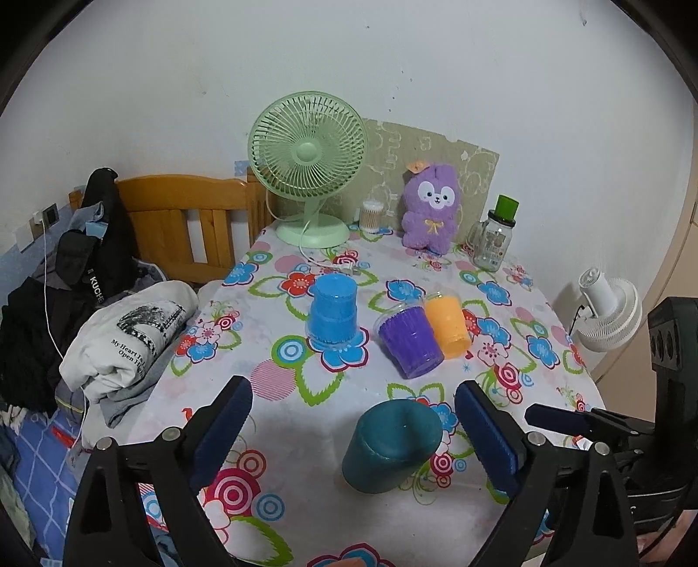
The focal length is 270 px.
the orange cup located at (x=449, y=325)/the dark teal cup located at (x=390, y=447) closer to camera - the dark teal cup
the purple cup located at (x=410, y=340) z-depth - 318 millimetres
more distant of the green lid located at (x=507, y=209) / the swab jar located at (x=371, y=215) - the swab jar
depth of the wooden headboard located at (x=183, y=217) - 685 millimetres
farther-by the green fan located at (x=307, y=165) vs the blue cup located at (x=333, y=312) - 90 millimetres
distance from camera to the spot at (x=458, y=513) - 197 millimetres
deeper of the purple plush toy located at (x=430, y=207) and the spot at (x=284, y=305) - the purple plush toy located at (x=430, y=207)
the spot at (x=412, y=165) distance from viewpoint - 586 millimetres
